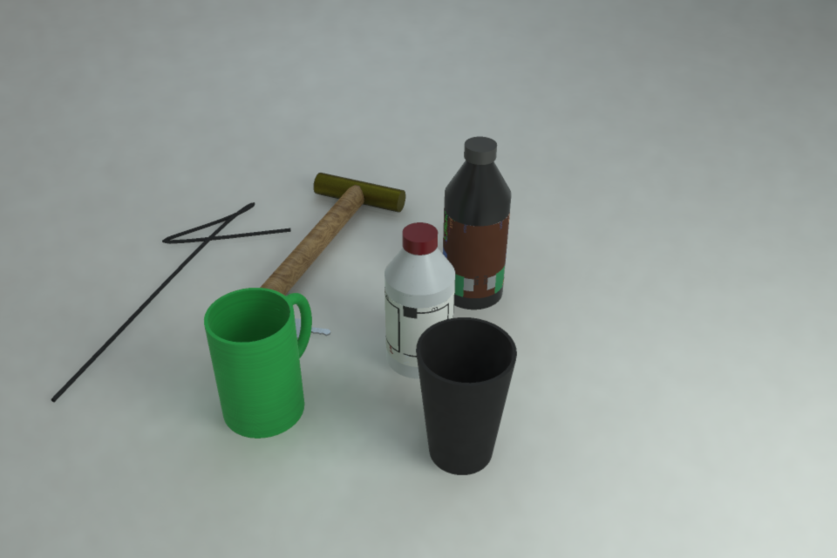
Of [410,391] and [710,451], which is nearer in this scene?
[710,451]

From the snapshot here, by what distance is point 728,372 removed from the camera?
29.45 inches

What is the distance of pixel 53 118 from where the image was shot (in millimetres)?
1150

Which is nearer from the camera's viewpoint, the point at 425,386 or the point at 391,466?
the point at 425,386

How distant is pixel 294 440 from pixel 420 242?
0.649 feet

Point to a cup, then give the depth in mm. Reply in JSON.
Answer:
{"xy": [464, 405], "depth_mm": 591}

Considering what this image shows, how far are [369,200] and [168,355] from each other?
1.016 feet

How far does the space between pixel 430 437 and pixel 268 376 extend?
13.7cm

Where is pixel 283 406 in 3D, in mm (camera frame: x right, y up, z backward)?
(-112, -106, -672)

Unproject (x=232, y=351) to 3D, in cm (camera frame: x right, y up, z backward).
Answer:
(-14.4, -5.6, -62.3)

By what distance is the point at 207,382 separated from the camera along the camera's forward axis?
73.4cm

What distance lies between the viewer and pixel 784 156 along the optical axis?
3.522 feet

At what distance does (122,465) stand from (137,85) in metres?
0.76

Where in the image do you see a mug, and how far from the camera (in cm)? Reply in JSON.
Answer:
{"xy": [259, 366], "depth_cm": 63.3}

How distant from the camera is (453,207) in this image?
756 millimetres

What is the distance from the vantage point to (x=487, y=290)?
2.645 ft

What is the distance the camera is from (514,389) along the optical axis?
0.73 meters

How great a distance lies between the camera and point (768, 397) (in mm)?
724

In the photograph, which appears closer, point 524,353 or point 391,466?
point 391,466
